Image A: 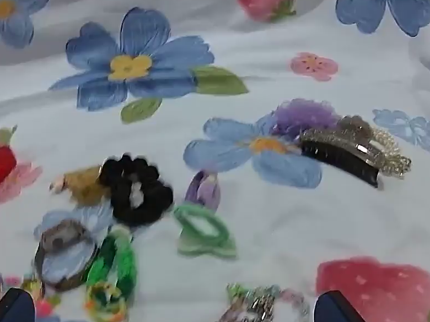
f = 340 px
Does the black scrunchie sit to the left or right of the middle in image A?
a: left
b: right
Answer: a
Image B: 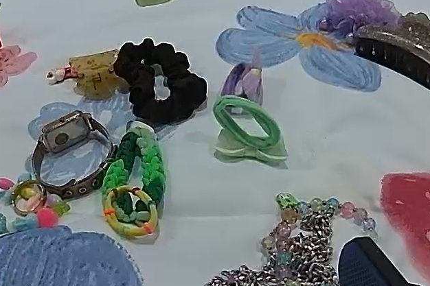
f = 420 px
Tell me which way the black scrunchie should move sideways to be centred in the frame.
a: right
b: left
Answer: a
